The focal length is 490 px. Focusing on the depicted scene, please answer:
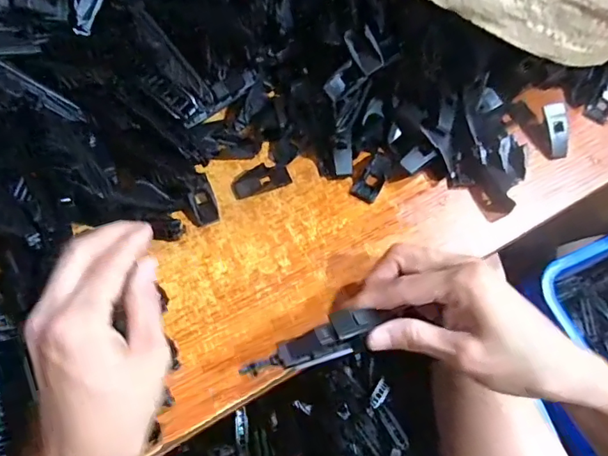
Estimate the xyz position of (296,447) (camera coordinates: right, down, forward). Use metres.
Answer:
(-0.013, 0.343, 0.764)

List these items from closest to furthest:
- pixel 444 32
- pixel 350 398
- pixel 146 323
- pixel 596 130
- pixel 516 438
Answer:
pixel 146 323 → pixel 444 32 → pixel 596 130 → pixel 516 438 → pixel 350 398

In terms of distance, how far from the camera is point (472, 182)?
1.239ft

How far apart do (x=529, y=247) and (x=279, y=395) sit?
57.8 centimetres

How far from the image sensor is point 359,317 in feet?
0.96

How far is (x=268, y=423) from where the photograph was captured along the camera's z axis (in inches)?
30.53

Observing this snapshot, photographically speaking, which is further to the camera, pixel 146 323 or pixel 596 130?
pixel 596 130

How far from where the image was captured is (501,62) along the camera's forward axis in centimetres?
37.0

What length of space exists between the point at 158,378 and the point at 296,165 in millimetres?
197

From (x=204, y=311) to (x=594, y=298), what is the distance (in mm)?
785

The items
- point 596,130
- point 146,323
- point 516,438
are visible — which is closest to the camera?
point 146,323

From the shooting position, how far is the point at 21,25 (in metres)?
0.32

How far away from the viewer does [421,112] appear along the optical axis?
0.37 metres

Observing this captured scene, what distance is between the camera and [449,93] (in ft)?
1.21

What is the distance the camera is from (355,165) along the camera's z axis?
14.87 inches

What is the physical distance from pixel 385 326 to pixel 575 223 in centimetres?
78.4

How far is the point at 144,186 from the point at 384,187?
0.575ft

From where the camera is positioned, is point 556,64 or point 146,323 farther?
point 556,64

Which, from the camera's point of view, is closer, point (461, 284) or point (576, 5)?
point (461, 284)

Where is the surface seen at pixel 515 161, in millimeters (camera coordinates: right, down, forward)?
(161, -51, 387)

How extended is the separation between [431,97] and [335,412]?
1.899 ft

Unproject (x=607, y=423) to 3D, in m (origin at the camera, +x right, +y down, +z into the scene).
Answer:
(0.162, 0.105, 0.273)

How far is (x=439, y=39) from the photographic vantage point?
0.36 m
